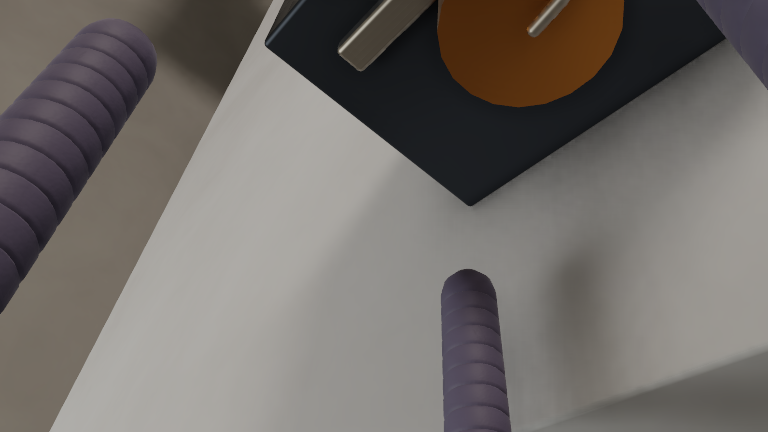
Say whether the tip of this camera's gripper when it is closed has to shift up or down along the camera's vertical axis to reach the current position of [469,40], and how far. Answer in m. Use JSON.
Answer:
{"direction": "up", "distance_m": 0.024}

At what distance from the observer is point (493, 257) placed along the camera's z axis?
0.219m

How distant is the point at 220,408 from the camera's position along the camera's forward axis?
1.110 feet

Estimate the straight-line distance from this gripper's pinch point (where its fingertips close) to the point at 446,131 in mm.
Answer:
85

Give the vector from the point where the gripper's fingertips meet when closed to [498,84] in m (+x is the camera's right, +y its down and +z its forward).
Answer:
(0.029, -0.013, 0.039)

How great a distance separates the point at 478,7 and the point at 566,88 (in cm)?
3.9

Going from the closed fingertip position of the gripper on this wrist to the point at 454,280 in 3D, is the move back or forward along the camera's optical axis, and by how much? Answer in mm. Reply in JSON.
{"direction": "forward", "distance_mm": 33}

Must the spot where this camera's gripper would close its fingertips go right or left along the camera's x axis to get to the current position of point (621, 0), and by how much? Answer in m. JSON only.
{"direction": "right", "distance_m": 0.058}

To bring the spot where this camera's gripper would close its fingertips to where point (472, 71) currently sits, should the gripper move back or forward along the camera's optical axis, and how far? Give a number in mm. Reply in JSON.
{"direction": "forward", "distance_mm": 36}

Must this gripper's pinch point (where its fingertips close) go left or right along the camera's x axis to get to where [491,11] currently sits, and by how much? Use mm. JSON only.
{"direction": "right", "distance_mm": 24}

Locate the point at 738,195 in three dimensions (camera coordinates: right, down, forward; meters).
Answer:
(0.095, -0.005, 0.153)

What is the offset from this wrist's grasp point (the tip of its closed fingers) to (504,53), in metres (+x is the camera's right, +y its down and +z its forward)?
(0.029, -0.021, 0.031)

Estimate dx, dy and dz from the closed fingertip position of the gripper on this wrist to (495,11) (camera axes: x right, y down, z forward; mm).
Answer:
(25, -30, 23)

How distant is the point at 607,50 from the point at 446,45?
4.7 cm

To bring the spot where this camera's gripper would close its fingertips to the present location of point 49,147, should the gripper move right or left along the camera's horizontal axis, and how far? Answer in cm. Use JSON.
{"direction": "left", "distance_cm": 6.1}

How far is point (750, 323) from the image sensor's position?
0.133 metres

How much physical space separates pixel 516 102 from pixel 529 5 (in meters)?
0.032

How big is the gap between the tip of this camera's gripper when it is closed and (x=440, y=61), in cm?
6.9

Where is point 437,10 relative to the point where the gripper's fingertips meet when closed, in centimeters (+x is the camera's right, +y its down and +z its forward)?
(1.1, -4.0, 5.0)

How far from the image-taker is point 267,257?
0.422m
